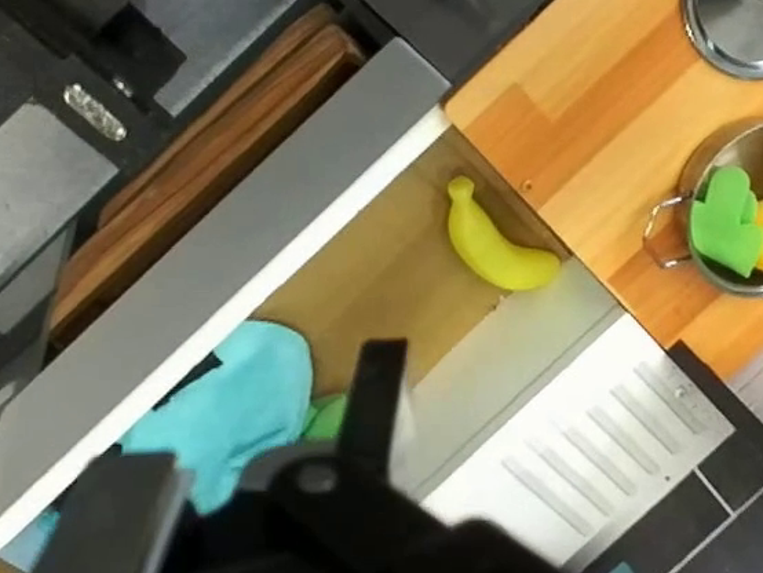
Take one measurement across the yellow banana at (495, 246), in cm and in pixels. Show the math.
Real size ≈ 8.1 cm
Edges: (448, 205), (541, 286)
Apparent size = √((541 - 448)² + (286 - 205)²) = 123 px
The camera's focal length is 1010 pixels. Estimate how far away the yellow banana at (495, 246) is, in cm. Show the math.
Depth = focal length × real size / apparent size = 1010 × 8.1 / 123 = 66.5 cm
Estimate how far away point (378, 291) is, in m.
0.65
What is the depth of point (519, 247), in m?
0.64
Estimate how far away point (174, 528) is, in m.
0.10
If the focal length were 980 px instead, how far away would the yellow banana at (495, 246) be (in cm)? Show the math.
Depth = focal length × real size / apparent size = 980 × 8.1 / 123 = 64.5 cm
